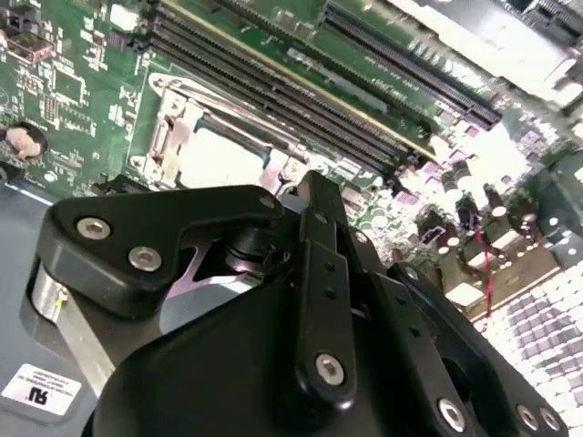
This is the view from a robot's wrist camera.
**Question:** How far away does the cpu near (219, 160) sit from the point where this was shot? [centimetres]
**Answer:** 19.9

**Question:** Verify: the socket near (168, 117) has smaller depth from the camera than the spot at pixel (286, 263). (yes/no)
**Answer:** no

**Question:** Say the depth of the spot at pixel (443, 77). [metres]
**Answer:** 0.154

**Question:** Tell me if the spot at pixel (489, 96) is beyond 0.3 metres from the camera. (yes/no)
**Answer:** no

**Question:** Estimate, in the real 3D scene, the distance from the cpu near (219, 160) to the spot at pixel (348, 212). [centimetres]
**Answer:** 8.1

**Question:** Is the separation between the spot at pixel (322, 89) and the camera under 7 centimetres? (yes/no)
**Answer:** no

